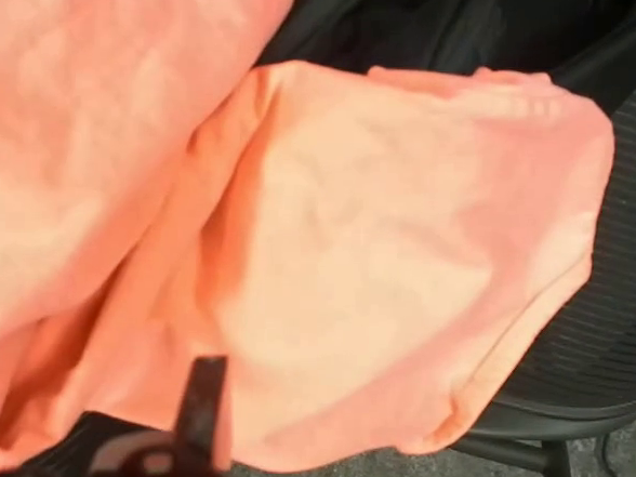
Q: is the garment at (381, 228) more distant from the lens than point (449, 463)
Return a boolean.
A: false
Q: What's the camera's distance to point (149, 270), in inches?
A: approximately 10.6 inches
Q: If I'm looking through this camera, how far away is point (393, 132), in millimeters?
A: approximately 275 millimeters
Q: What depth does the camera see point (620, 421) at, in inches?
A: approximately 33.0 inches
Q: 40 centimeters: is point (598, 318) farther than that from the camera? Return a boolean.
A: true
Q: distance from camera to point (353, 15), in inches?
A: approximately 13.2 inches
